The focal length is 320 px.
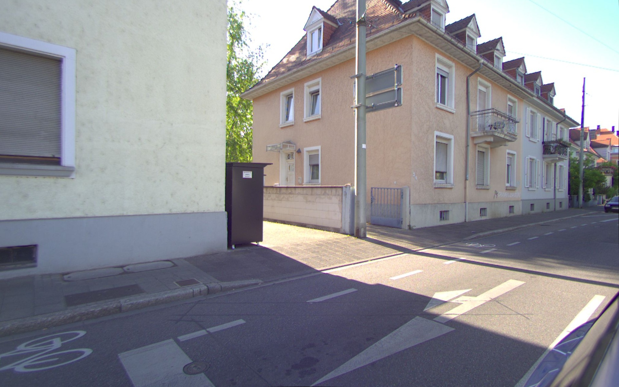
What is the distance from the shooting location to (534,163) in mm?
22351

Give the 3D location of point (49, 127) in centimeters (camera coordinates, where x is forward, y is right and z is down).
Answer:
(533, -425, -99)

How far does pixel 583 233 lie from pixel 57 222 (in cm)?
1600

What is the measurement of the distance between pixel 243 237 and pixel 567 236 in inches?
435

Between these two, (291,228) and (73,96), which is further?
(291,228)

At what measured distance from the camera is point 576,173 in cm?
3134

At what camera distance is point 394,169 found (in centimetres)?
1271

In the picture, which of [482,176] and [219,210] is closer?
[219,210]

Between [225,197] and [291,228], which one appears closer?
[225,197]

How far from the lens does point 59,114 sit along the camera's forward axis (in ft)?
17.8

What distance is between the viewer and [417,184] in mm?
12335

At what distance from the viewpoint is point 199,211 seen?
677cm

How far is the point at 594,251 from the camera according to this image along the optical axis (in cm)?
833

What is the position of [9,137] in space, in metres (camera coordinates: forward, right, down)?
(5.04, -4.66, -0.79)

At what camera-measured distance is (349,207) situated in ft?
32.5

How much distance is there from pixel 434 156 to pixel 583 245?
5547 millimetres

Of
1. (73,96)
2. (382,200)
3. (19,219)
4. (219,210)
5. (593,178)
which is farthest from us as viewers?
(593,178)

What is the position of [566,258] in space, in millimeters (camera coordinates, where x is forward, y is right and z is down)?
(7301, 5953, 1512)

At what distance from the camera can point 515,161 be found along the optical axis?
776 inches

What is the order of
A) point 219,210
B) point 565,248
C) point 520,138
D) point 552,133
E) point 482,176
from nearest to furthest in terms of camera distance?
point 219,210 < point 565,248 < point 482,176 < point 520,138 < point 552,133

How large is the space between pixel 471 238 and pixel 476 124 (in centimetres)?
737

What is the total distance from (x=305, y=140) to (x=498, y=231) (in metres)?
9.62

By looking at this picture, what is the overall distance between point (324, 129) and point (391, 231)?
263 inches
